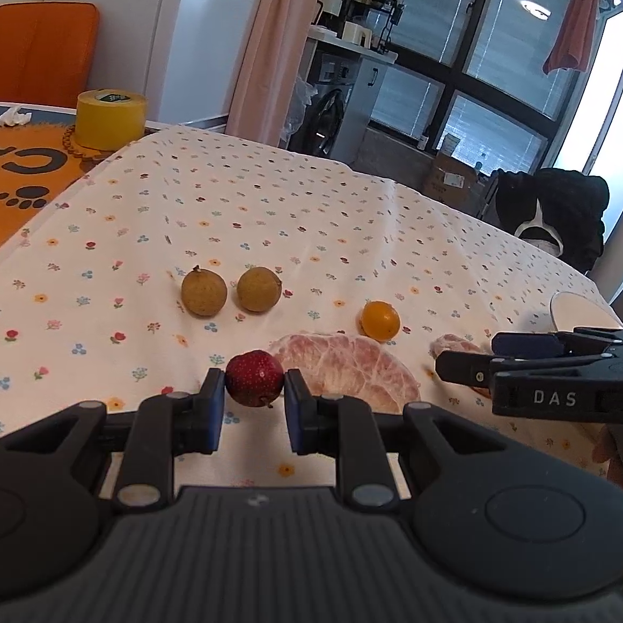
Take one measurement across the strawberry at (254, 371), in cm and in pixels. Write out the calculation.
Actual size ≈ 2.2 cm
Endpoints: (254, 350), (254, 407)
Apparent size = 407 − 350 = 57 px
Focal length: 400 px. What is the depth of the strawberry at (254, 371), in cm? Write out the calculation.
Depth = focal length × actual size / apparent size = 400 × 2.2 / 57 = 15.4 cm
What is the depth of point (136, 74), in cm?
80.5
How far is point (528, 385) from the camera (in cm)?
14.4
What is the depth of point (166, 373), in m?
0.177
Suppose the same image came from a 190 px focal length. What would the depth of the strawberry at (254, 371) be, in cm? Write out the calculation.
Depth = focal length × actual size / apparent size = 190 × 2.2 / 57 = 7.3 cm
